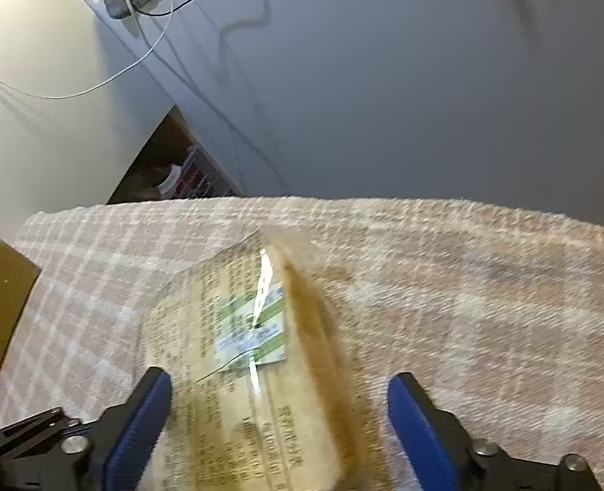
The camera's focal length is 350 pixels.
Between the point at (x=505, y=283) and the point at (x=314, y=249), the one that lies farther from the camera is the point at (x=314, y=249).
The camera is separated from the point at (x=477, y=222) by 14.3 centimetres.
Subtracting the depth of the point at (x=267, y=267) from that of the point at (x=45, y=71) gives 31.5 centimetres.
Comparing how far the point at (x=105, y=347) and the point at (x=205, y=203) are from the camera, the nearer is the point at (x=105, y=347).
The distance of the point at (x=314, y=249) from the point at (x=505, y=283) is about 9.0 centimetres.
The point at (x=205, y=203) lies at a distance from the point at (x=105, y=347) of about 11.9 centimetres.
